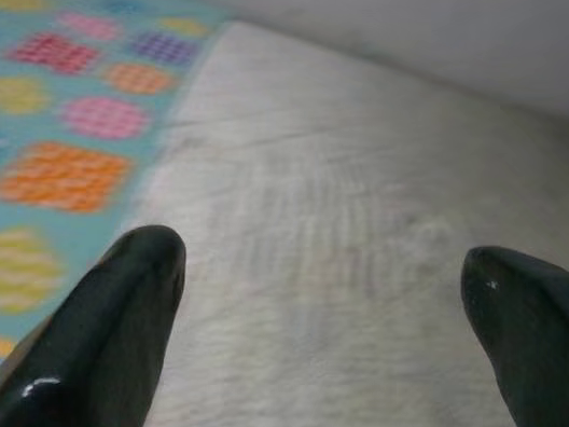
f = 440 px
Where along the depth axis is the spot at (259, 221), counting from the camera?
Roughly 61.0 centimeters.

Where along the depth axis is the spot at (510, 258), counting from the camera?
Roughly 8.6 centimeters.

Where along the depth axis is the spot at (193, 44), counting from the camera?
Roughly 101.6 centimeters.

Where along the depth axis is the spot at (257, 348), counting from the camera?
Roughly 45.1 centimeters.

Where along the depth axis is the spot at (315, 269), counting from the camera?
Roughly 56.5 centimeters.

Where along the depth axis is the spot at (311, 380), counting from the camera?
Roughly 43.7 centimeters.

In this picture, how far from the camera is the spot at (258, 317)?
Roughly 48.2 centimeters.

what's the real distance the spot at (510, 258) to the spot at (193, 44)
Roughly 104.0 centimeters.

